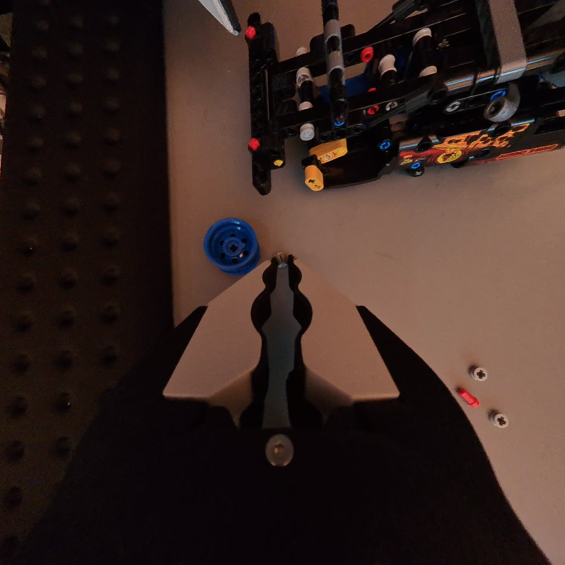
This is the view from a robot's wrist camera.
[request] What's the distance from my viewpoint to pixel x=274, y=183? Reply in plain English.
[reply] The camera is 6.5 inches from pixel x=274, y=183.
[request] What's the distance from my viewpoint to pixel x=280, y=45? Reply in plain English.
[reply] The camera is 7.1 inches from pixel x=280, y=45.
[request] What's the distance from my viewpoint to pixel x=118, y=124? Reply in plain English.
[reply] The camera is 5.9 inches from pixel x=118, y=124.
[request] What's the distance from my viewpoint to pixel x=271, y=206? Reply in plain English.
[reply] The camera is 6.4 inches from pixel x=271, y=206.
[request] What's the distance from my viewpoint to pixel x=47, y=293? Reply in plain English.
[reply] The camera is 5.3 inches from pixel x=47, y=293.
